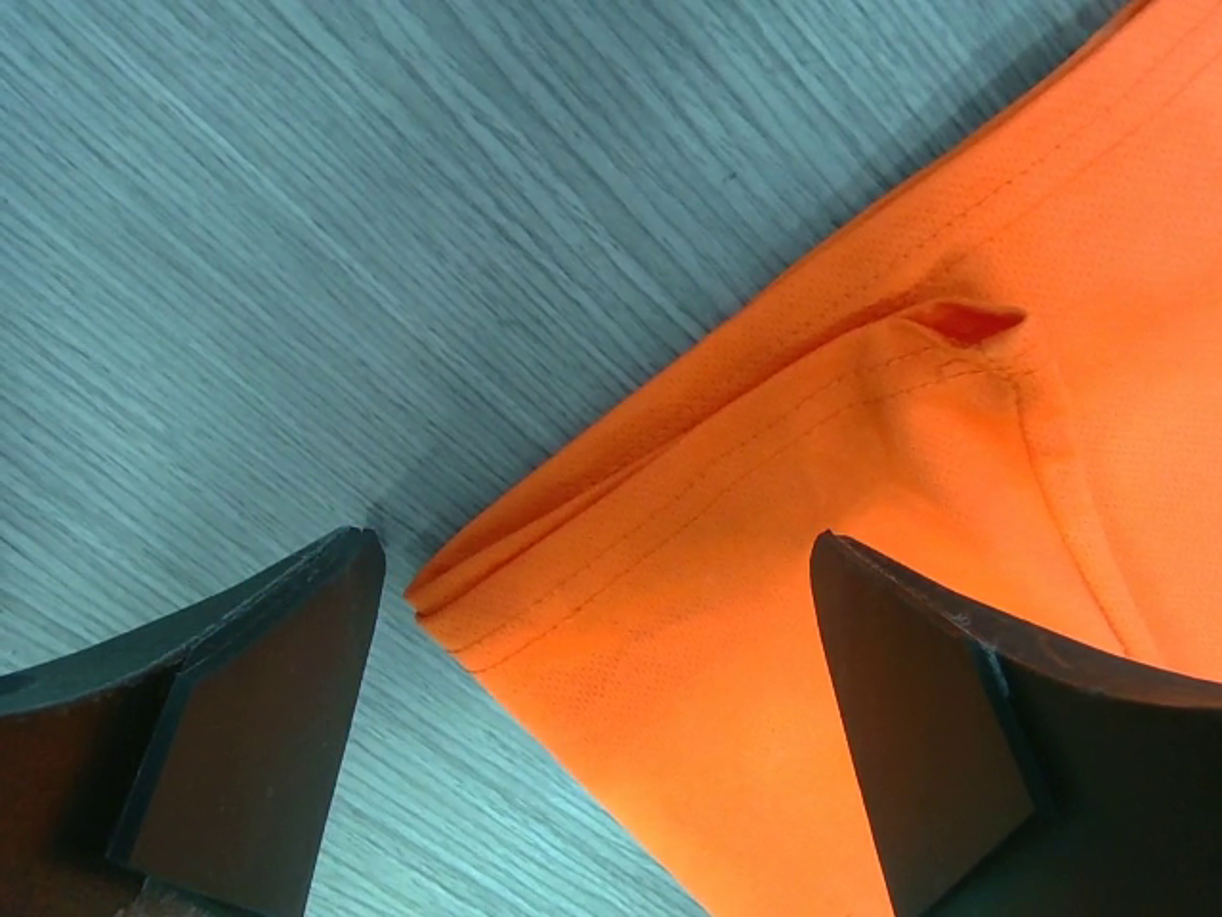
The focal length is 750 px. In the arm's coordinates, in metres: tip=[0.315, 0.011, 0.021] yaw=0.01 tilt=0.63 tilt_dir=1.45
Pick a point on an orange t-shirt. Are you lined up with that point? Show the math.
Orange t-shirt: pixel (974, 386)
Going straight down, the gripper lands at: (592, 541)
Error right in the image ≈ 0.076 m
Error up in the image ≈ 0.032 m
Image right, in the arm's axes = (cos(yaw), sin(yaw)) = (cos(0.01), sin(0.01)) = (1.000, 0.010)
Image up, in the arm's axes = (-sin(yaw), cos(yaw)) = (-0.010, 1.000)
Move = error right × image right + error up × image up = 0.076 × (1.000, 0.010) + 0.032 × (-0.010, 1.000) = (0.076, 0.033) m
Target = tip + move = (0.315, 0.011) + (0.076, 0.033) = (0.391, 0.044) m
Length of the move = √(0.076² + 0.033²) = 0.083 m
Lined up (within 0.02 m)? 0.083 ≥ 0.02, so no
